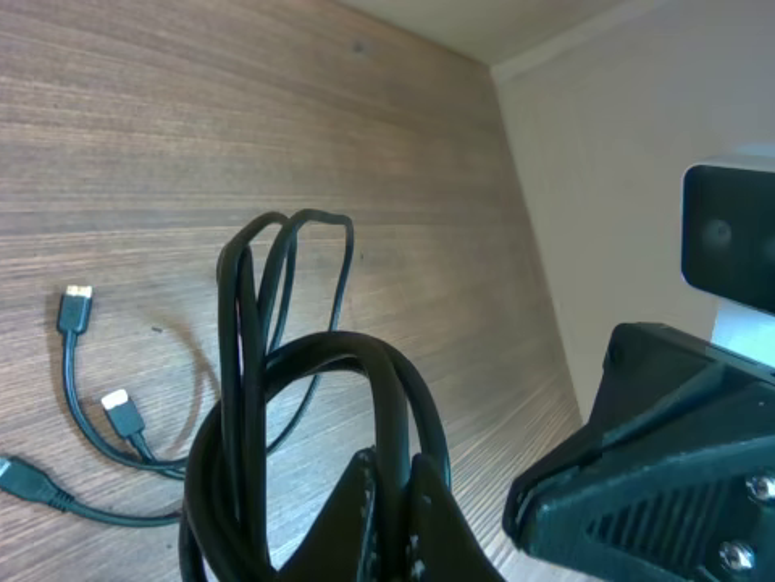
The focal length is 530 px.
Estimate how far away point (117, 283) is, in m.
0.320
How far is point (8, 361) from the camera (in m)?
0.269
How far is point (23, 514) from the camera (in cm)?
26.1
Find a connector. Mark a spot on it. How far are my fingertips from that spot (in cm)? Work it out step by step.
Where the fingertips would meet: at (391, 478), depth ~ 9.5 cm
Connector: at (75, 307), depth ~ 29.4 cm
Ahead = object depth - fingertip depth = 29.4 - 9.5 = 19.9 cm
Right of the fingertips ~ -18.1 cm
Down from the fingertips ~ -2.5 cm
Total distance = sqrt(ahead**2 + right**2 + down**2) = sqrt(19.9**2 + (-18.1)**2 + (-2.5)**2) = 27.0 cm
